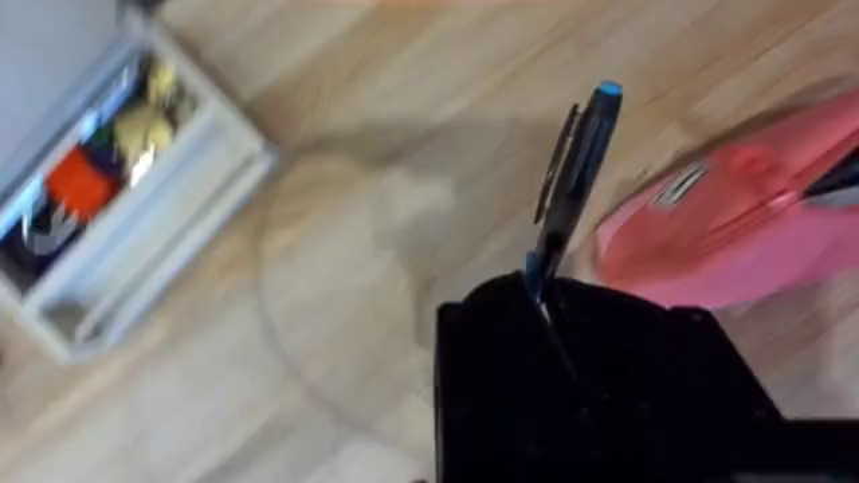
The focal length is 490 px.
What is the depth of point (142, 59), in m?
0.31
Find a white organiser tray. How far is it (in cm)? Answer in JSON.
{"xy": [129, 201], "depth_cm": 30.6}
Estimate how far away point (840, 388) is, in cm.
34.3
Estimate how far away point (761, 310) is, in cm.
34.1
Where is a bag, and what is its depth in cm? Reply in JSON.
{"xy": [725, 228], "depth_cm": 25.7}
